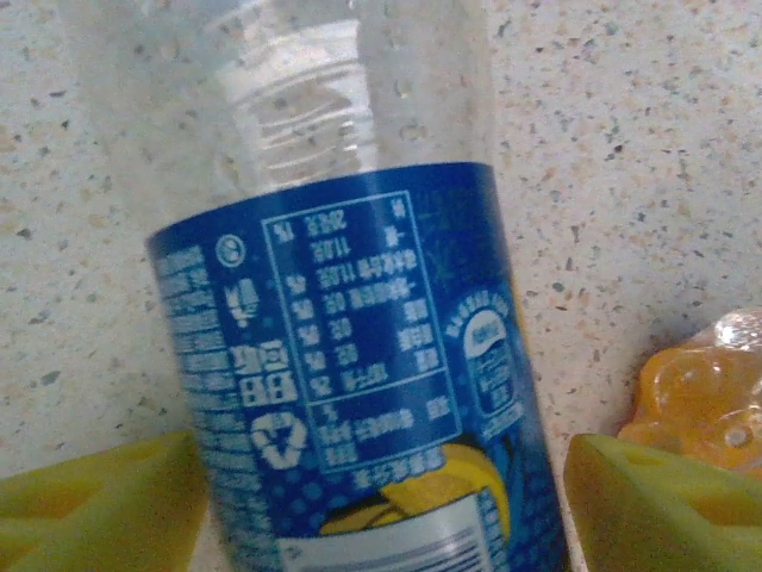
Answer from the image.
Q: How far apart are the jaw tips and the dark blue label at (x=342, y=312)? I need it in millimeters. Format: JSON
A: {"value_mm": 42}
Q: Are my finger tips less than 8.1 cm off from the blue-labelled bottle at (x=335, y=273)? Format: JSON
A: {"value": true}
